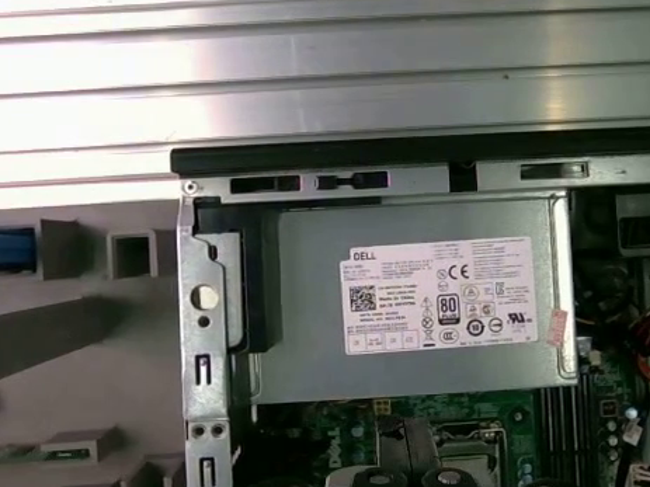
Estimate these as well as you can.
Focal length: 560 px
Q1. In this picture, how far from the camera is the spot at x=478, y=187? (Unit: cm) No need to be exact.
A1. 21 centimeters

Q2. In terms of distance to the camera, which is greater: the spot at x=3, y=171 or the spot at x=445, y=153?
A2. the spot at x=3, y=171

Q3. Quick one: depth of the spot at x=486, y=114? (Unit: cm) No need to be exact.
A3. 37 centimeters

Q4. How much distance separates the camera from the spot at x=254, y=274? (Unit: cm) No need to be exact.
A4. 21 centimeters

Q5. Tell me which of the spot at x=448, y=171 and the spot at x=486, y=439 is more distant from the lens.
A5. the spot at x=486, y=439

